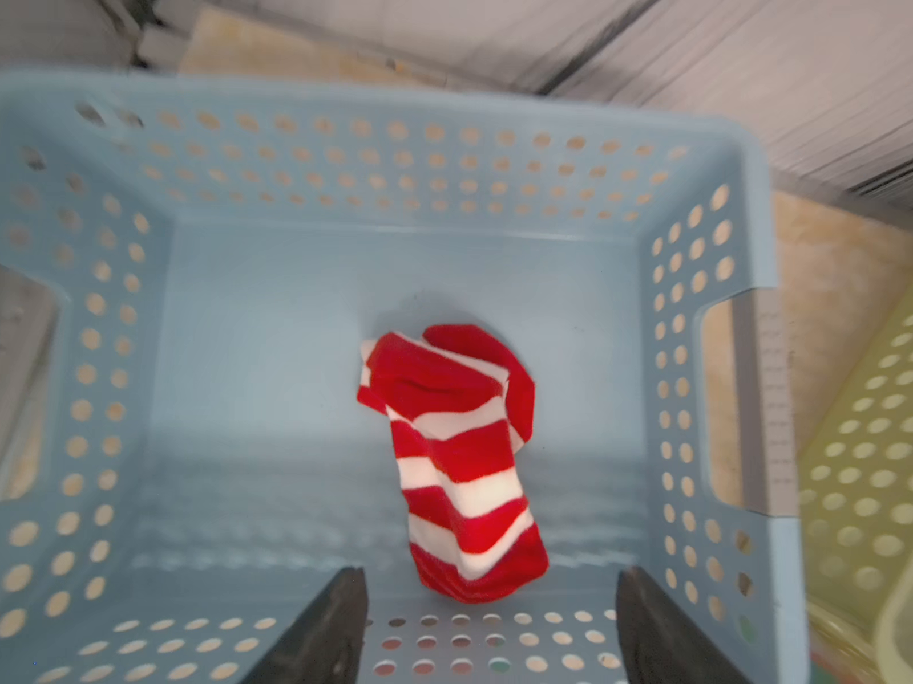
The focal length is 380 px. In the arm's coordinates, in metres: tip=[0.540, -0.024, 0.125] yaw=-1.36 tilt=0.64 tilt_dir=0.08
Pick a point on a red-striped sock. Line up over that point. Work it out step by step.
Red-striped sock: at (453, 451)
Spot straight below the gripper: (466, 523)
Offset right in the picture ~ -0.006 m
Offset up in the picture ~ 0.026 m
Picture right, in the arm's axes = (cos(yaw), sin(yaw)) = (cos(-1.36), sin(-1.36)) = (0.209, -0.978)
Picture up, in the arm's axes = (-sin(yaw), cos(yaw)) = (0.978, 0.209)
Move = offset right * picture right + offset up * picture up = -0.006 * (0.209, -0.978) + 0.026 * (0.978, 0.209) = (0.024, 0.011) m
Goal = tip + move = (0.540, -0.024) + (0.024, 0.011) = (0.564, -0.013) m
Distance to move = sqrt(0.024**2 + 0.011**2) = 0.026 m
Lined up before the move (within 0.02 m)? 0.026 >= 0.02, so no
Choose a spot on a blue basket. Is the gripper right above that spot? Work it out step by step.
Blue basket: at (393, 172)
Spot straight below the gripper: (466, 523)
Offset right in the picture ~ -0.034 m
Offset up in the picture ~ 0.145 m
Picture right, in the arm's axes = (cos(yaw), sin(yaw)) = (cos(-1.36), sin(-1.36)) = (0.209, -0.978)
Picture up, in the arm's axes = (-sin(yaw), cos(yaw)) = (0.978, 0.209)
Move = offset right * picture right + offset up * picture up = -0.034 * (0.209, -0.978) + 0.145 * (0.978, 0.209) = (0.135, 0.064) m
Goal = tip + move = (0.540, -0.024) + (0.135, 0.064) = (0.675, 0.040) m
Distance to move = sqrt(0.135**2 + 0.064**2) = 0.149 m
Lined up (within 0.02 m)? 0.149 >= 0.02, so no
